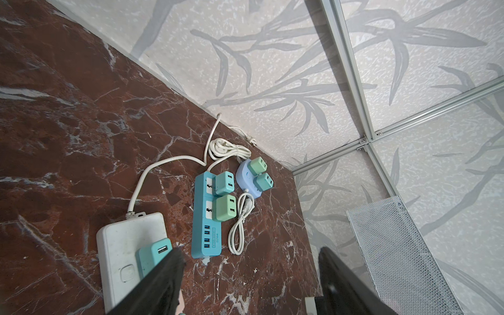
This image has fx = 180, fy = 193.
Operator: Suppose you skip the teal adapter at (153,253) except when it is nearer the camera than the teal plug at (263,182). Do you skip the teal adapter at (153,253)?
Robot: No.
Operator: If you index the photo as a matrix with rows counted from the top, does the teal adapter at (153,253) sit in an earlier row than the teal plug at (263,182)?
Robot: No.
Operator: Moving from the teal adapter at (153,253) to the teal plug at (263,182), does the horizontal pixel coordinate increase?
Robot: Yes.
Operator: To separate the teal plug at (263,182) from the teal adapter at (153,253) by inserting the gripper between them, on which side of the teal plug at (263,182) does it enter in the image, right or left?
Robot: Left.
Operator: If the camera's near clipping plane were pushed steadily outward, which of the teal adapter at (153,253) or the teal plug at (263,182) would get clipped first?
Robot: The teal adapter.
